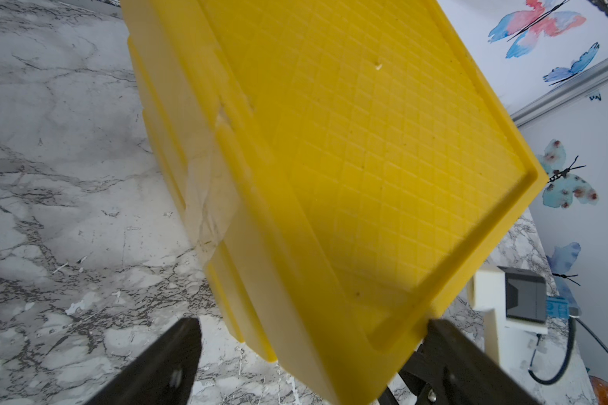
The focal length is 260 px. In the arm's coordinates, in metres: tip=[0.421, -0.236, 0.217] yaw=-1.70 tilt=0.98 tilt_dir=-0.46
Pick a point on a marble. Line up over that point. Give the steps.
Marble: at (68, 273)
Spot straight below the gripper: (311, 331)
Error right in the image ≈ -0.134 m
Error up in the image ≈ 0.035 m
Image right, in the arm's axes = (cos(yaw), sin(yaw)) = (cos(-1.70), sin(-1.70)) = (-0.129, -0.992)
Image up, in the arm's axes = (-sin(yaw), cos(yaw)) = (0.992, -0.129)
Move = error right × image right + error up × image up = -0.134 × (-0.129, -0.992) + 0.035 × (0.992, -0.129) = (0.052, 0.128) m
New position = tip + move = (0.421, -0.236) + (0.052, 0.128) = (0.473, -0.108) m
Length of the move = √(0.052² + 0.128²) = 0.138 m
Already lined up (within 0.02 m)? 0.138 ≥ 0.02, so no
